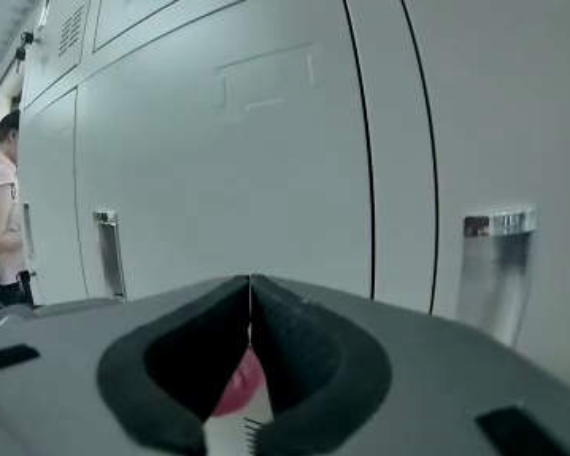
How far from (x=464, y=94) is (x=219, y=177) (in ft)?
0.462

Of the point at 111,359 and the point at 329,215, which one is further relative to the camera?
the point at 329,215

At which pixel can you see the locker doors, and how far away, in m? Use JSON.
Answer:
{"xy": [216, 126], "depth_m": 0.135}

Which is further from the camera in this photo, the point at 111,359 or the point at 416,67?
the point at 416,67

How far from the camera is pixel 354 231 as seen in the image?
0.409 feet

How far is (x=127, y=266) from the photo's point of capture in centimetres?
19.1

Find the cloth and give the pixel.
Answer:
[237,380]

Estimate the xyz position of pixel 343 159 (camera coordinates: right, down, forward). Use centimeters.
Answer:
(3.0, -3.3, 11.8)

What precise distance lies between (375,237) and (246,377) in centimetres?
10.5

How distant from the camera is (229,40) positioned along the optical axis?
0.118 metres

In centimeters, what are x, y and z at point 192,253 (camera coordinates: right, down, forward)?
(-6.3, 1.9, 16.1)

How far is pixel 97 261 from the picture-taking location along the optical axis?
0.687 ft

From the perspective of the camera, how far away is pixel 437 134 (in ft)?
0.332

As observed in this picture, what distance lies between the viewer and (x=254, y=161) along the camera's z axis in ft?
0.434

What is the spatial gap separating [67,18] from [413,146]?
1.488ft

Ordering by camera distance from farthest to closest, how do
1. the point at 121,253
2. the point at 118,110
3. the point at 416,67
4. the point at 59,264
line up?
1. the point at 59,264
2. the point at 121,253
3. the point at 118,110
4. the point at 416,67

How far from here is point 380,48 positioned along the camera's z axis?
9.7 cm

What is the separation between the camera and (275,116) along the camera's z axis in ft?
0.401

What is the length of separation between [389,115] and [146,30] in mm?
201
